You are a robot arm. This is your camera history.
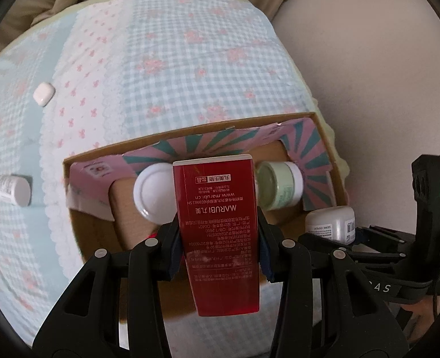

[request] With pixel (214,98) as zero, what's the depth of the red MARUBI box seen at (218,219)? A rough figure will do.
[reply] -19cm
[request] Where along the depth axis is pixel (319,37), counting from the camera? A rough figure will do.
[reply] 37cm
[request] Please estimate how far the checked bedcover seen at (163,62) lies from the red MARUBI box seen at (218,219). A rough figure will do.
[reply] 30cm
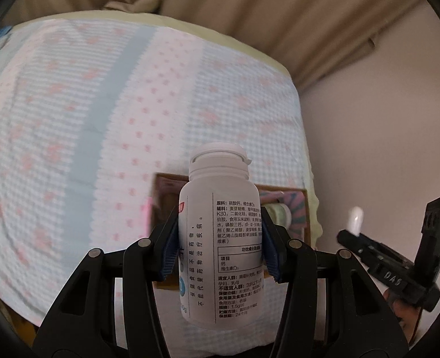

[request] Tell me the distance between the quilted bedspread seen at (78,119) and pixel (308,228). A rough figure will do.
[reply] 55cm
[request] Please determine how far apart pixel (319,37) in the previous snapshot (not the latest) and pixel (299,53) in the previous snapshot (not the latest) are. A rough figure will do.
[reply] 12cm
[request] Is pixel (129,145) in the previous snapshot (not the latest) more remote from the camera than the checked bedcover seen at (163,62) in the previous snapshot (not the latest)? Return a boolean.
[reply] false
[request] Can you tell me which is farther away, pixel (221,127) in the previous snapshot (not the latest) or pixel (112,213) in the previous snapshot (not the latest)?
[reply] pixel (112,213) in the previous snapshot (not the latest)
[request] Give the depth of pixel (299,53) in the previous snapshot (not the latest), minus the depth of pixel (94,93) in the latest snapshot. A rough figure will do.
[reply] 18cm
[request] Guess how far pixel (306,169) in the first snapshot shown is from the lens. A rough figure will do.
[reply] 25cm
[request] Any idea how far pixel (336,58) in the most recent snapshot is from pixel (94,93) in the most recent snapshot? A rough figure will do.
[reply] 89cm
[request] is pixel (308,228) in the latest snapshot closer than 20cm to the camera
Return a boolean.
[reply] false
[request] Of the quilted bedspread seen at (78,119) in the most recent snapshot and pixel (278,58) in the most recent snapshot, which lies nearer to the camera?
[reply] the quilted bedspread seen at (78,119) in the most recent snapshot
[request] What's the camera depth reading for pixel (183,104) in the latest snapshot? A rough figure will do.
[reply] 40cm
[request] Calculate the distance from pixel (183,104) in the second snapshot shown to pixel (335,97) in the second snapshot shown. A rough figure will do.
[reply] 65cm
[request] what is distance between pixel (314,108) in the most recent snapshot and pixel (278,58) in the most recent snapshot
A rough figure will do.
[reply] 31cm
